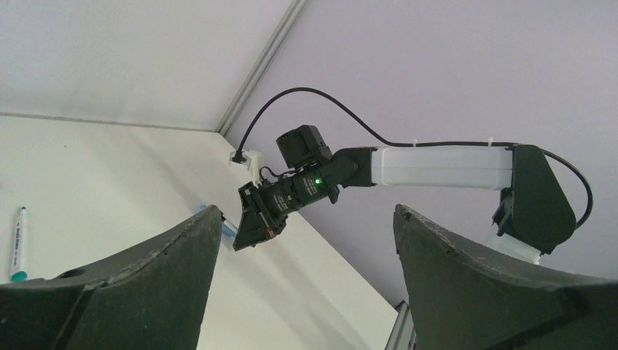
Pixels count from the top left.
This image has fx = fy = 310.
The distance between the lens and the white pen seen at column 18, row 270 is 336 mm.
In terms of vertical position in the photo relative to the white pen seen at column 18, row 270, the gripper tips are further up.
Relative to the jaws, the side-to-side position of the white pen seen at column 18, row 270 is 314 mm left.
